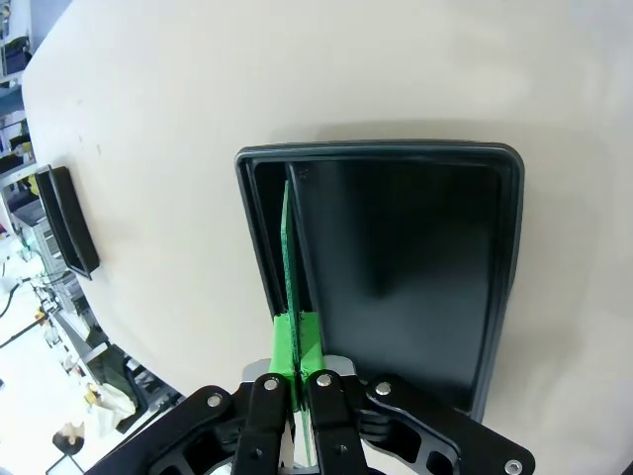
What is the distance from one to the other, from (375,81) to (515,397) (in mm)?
194

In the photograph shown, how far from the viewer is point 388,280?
197mm

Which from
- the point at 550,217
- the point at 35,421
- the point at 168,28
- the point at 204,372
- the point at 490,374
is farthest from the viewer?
the point at 35,421

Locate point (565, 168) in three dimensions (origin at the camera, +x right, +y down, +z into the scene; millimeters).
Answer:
(102, -32, 122)

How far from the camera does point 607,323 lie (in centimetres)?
13.2

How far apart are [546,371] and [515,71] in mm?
155

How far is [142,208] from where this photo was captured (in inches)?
12.79

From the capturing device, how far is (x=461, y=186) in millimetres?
150

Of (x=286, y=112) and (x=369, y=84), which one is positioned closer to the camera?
(x=369, y=84)

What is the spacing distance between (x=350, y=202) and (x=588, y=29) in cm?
14.5

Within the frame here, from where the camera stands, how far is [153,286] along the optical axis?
392mm

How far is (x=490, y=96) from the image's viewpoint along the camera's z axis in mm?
128

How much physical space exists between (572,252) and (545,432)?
13.1 centimetres

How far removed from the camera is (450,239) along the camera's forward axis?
165 millimetres

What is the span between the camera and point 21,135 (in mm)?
1951

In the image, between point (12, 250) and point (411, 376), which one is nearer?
point (411, 376)

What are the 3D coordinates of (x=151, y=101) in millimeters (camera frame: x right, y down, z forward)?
(-133, -115, 249)

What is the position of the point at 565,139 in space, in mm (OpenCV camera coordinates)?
(100, -43, 117)

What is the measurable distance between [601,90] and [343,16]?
0.390 ft

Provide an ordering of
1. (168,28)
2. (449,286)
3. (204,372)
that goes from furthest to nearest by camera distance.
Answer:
(204,372) > (168,28) > (449,286)

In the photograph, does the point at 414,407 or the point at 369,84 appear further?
the point at 369,84

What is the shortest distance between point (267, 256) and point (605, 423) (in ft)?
0.777

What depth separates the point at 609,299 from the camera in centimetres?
12.8
